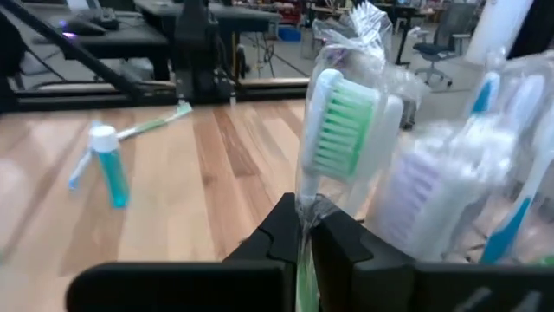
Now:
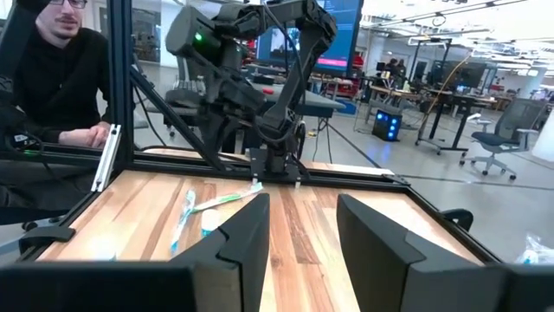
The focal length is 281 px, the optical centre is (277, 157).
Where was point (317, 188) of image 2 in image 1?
[256, 102]
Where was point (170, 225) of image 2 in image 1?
[73, 163]
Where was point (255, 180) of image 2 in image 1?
[182, 102]
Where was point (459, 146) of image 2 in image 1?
[402, 60]
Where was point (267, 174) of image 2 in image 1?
[196, 94]
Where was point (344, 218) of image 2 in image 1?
on the gripper
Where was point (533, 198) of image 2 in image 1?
[466, 100]
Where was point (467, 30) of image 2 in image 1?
out of view
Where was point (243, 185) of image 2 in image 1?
[169, 109]
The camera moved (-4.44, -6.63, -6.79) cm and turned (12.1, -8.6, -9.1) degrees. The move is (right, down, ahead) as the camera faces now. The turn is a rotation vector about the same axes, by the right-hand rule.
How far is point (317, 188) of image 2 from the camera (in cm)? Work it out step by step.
Same point in image 1: (256, 102)
Lens distortion: small
With the camera's turn undone = (256, 102) rotated by (-12.1, 8.6, 9.1) degrees = (302, 163)
Parallax in y = 163 - 188 = -25 px
Pixels from centre = 163 - 157 = 6 px
Depth = (focal length × move down - pixels from centre × move ahead) / parallax = (281 × (-6.63) - 6 × (-6.79)) / (-25) = (-1863.03 - (-40.74)) / (-25) = -1822.29 / (-25) = 72.9 cm
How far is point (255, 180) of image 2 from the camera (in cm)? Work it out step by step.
Same point in image 1: (182, 102)
Lens distortion: small
With the camera's turn undone = (182, 102) rotated by (-12.1, 8.6, 9.1) degrees = (233, 153)
Parallax in y = 153 - 180 = -27 px
Pixels from centre = 153 - 157 = -4 px
Depth = (focal length × move down - pixels from centre × move ahead) / parallax = (281 × (-6.63) - (-4) × (-6.79)) / (-27) = (-1863.03 - 27.16) / (-27) = -1890.19 / (-27) = 70.0 cm
